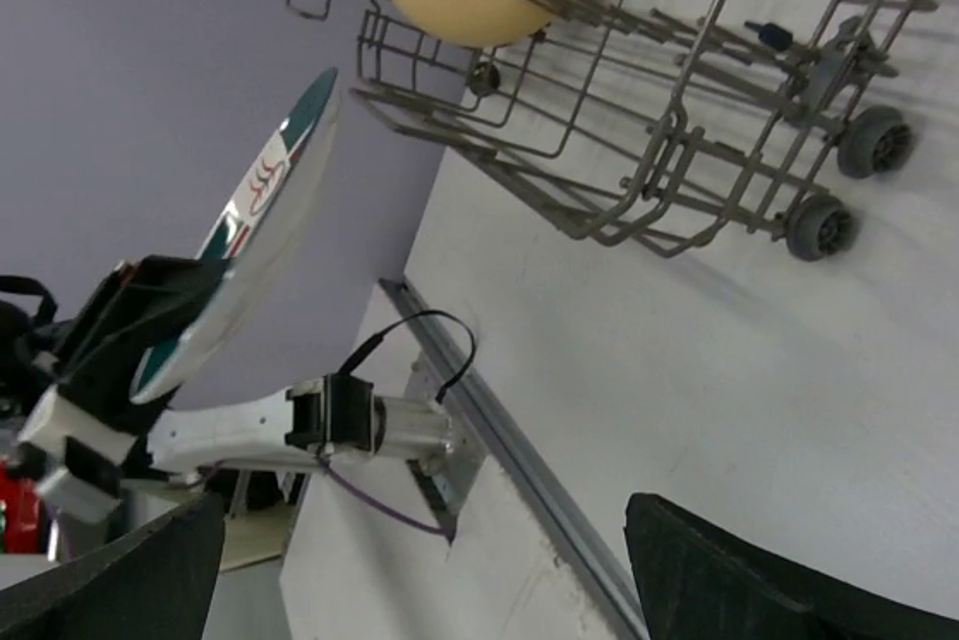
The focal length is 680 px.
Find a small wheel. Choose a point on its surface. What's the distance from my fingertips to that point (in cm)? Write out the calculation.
Where the fingertips would meet: pixel (421, 507), depth: about 14.9 cm
Small wheel: pixel (877, 139), depth: about 33.0 cm
Ahead = object depth - fingertip depth = 33.0 - 14.9 = 18.1 cm
Right of the fingertips: about 22.3 cm
Down from the fingertips: about -15.2 cm
Distance = sqrt(ahead^2 + right^2 + down^2) = sqrt(18.1^2 + 22.3^2 + (-15.2)^2) = 32.5 cm
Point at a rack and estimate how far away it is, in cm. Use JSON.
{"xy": [717, 100], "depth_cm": 45.1}
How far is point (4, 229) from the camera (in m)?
0.753
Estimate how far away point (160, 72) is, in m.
0.714
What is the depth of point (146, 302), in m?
0.409
